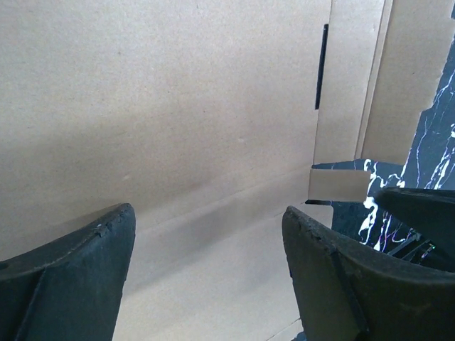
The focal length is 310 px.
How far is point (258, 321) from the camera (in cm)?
26.3
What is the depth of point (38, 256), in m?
0.083
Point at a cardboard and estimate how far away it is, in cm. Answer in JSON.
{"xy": [382, 78], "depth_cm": 18.5}
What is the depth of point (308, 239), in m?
0.109
